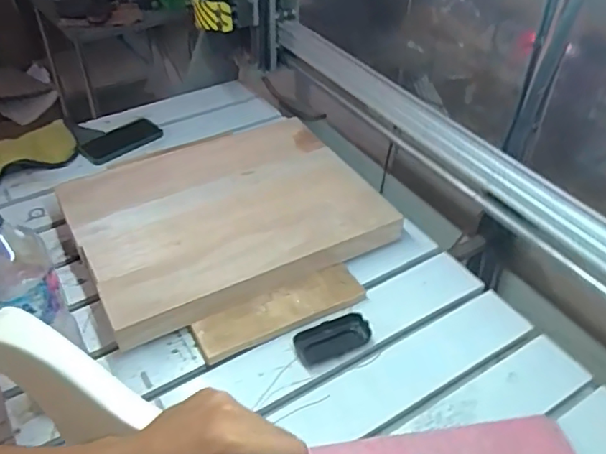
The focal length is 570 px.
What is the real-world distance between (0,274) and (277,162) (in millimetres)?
572

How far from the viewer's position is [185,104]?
1.320 meters

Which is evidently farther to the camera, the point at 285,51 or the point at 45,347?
the point at 285,51

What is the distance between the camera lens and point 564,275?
3.283 ft

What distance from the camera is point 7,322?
0.507 m

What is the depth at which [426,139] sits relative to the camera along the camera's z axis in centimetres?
89.4

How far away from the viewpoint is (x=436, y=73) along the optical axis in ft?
4.147

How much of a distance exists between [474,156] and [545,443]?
1.305ft

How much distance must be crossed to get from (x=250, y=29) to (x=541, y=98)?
58.4cm

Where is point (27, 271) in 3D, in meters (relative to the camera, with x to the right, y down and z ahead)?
(-0.287, 0.046, 0.597)

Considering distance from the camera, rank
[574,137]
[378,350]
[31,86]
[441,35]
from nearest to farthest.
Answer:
[378,350]
[574,137]
[441,35]
[31,86]

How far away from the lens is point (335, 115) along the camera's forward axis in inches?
55.06

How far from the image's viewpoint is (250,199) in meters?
0.969

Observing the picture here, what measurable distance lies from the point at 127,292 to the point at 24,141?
1.810 ft

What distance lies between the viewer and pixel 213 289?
80.4cm

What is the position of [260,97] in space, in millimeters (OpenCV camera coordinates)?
(-100, -308, 1361)

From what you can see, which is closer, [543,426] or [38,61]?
[543,426]

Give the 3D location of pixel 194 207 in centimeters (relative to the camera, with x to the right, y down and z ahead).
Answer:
(-17.9, -3.1, 94.0)

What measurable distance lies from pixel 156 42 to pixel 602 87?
54.35 inches

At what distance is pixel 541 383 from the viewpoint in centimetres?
78.1

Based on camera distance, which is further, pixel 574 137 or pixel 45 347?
pixel 574 137

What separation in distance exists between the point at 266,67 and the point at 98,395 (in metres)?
0.894

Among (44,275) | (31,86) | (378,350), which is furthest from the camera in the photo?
(31,86)
